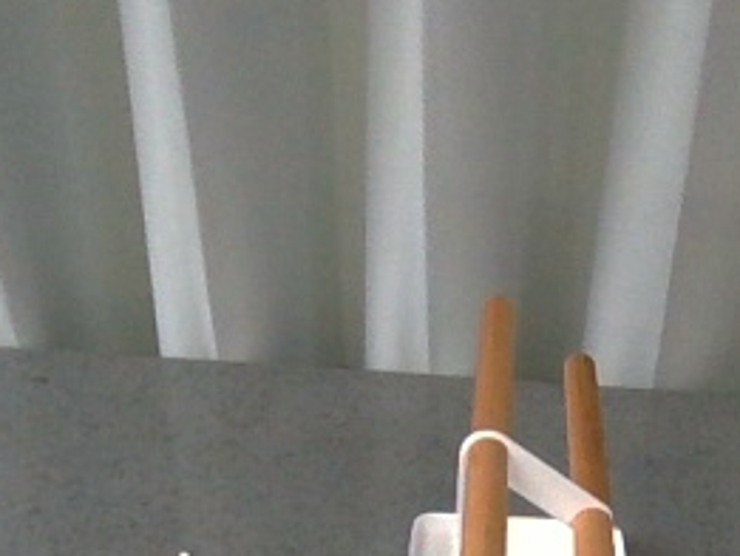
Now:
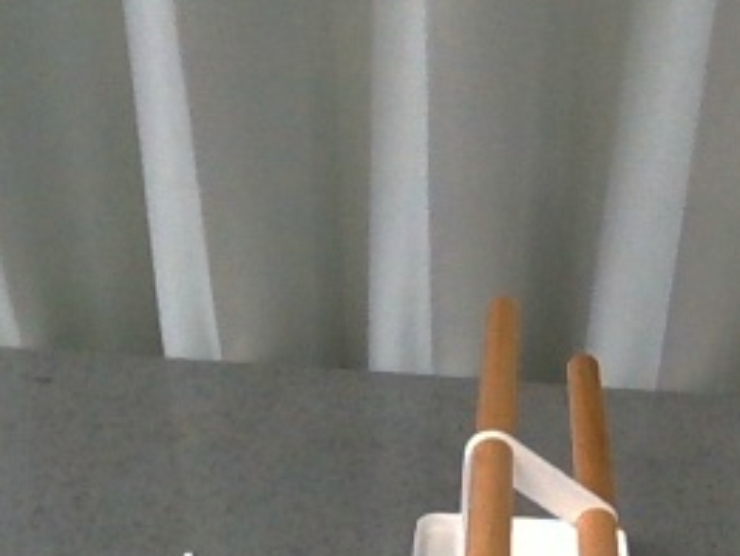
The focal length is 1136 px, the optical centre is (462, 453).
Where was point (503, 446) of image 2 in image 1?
[498, 446]
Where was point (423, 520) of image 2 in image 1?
[420, 520]
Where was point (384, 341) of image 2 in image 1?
[380, 340]
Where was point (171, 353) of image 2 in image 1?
[167, 352]
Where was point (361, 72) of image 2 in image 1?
[357, 71]
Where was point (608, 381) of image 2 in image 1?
[604, 380]
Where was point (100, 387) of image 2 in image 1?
[96, 387]
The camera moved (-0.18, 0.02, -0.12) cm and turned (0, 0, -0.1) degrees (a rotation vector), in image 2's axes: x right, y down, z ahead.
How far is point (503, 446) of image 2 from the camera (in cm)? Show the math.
Match in image 1: (498, 446)
Lens distortion: small
Corrected for the turn = (498, 446) rotated by (0, 0, 0.1) degrees = (498, 446)
Disparity in x = 498 − 503 = -5 px, too small to triangulate
Depth by eye ≈ 41.0 cm
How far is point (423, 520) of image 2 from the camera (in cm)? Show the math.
Match in image 1: (420, 520)
Lens distortion: small
Corrected for the turn = (420, 520) rotated by (0, 0, 0.1) degrees = (420, 520)
Disparity in x = 420 − 423 = -3 px, too small to triangulate
Depth by eye ≈ 59.9 cm
